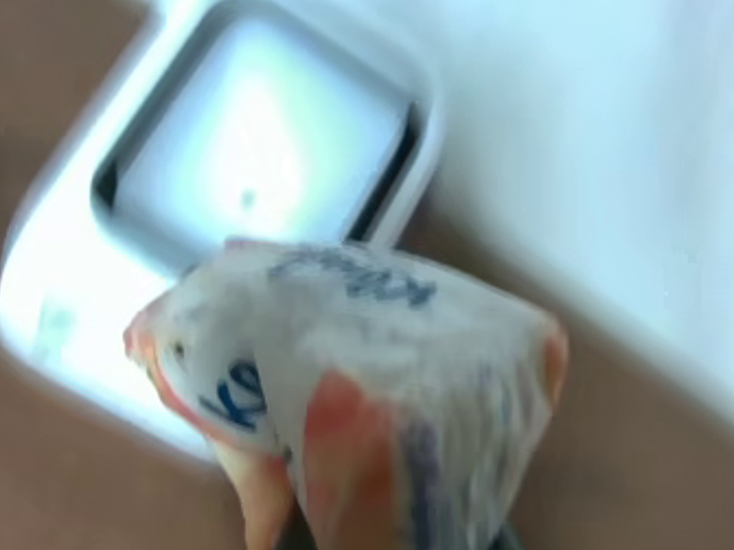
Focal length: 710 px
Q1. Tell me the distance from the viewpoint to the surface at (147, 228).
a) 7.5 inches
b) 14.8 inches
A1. a)

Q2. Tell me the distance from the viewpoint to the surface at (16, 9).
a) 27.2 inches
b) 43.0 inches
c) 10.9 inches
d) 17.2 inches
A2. c)

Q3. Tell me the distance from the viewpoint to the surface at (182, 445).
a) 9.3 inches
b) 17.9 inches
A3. a)

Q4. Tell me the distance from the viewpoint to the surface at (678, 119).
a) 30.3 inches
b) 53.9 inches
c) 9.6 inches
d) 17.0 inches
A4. c)

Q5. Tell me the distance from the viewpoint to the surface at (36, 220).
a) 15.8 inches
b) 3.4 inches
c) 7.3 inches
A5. c)

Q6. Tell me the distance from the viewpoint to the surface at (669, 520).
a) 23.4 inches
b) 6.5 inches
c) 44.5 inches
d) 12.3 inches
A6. d)

